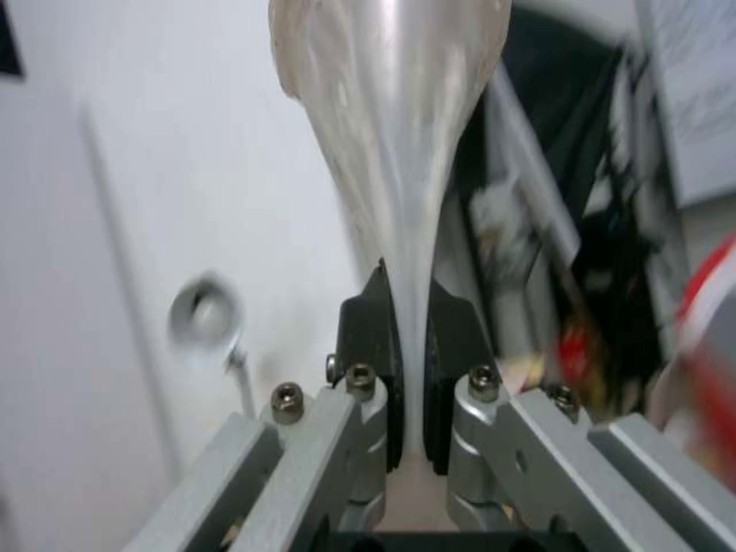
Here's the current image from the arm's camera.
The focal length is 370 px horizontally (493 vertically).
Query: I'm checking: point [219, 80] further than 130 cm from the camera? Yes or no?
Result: No.
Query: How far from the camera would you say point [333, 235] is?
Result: Roughly 86.7 cm.
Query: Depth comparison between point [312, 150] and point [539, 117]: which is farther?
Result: Point [539, 117].
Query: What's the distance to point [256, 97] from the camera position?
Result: Roughly 89.9 cm.
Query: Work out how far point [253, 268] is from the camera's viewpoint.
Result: Roughly 96.1 cm.
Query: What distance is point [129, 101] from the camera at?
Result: Roughly 98.8 cm.
